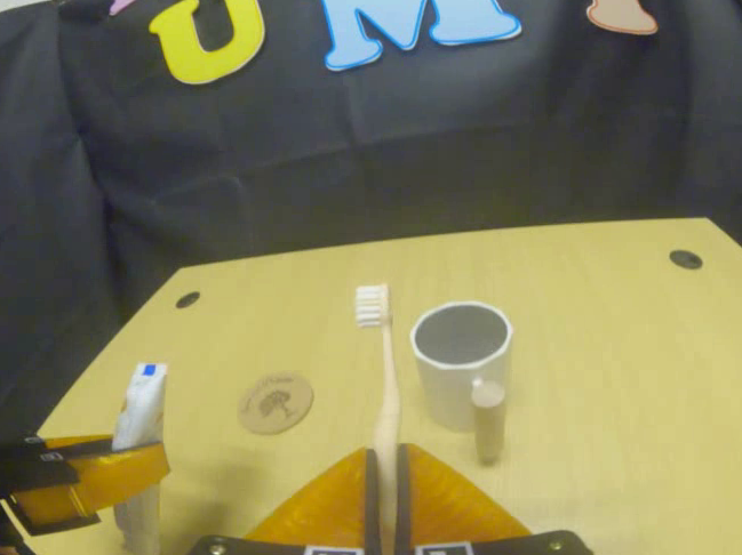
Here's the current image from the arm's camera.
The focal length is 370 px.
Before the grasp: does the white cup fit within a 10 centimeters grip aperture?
yes

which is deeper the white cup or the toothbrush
the white cup

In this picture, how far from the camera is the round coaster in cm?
37.0 centimeters

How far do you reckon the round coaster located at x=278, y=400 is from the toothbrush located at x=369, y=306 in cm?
24.1 centimeters

